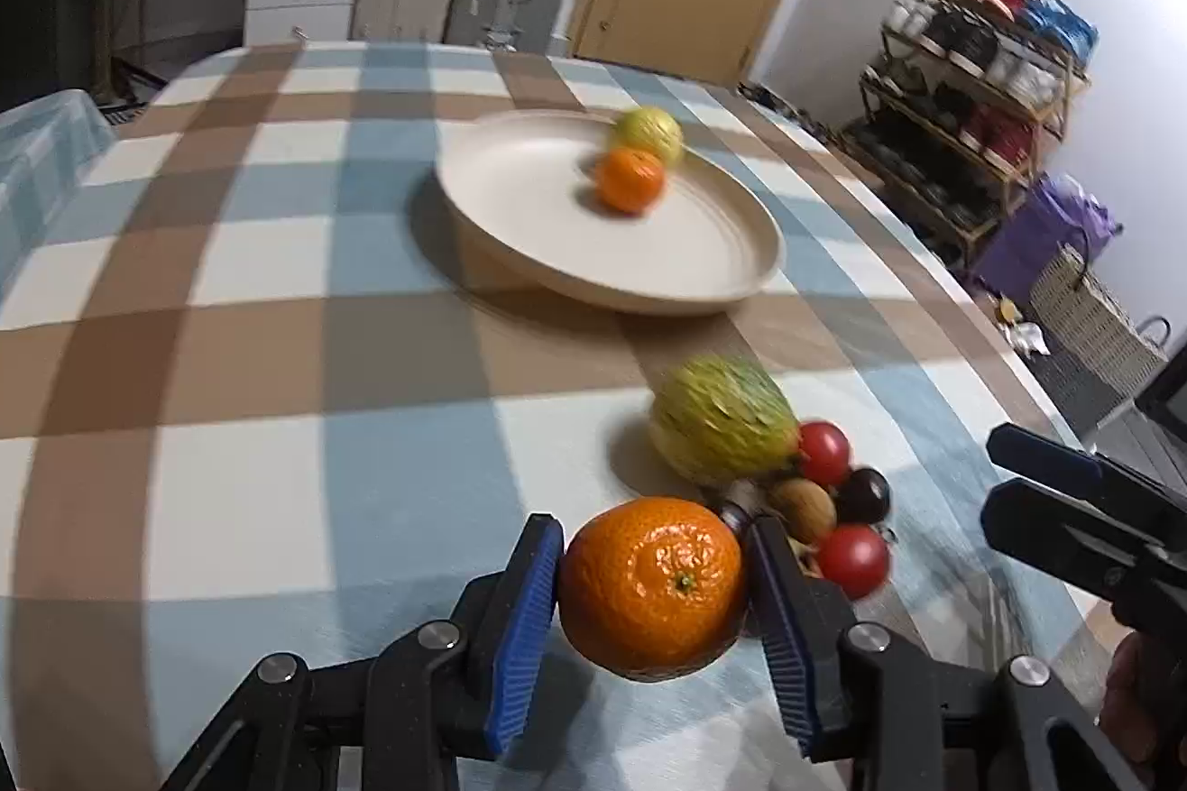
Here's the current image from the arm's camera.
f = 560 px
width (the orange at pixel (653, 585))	0.040 m
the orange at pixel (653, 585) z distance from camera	0.103 m
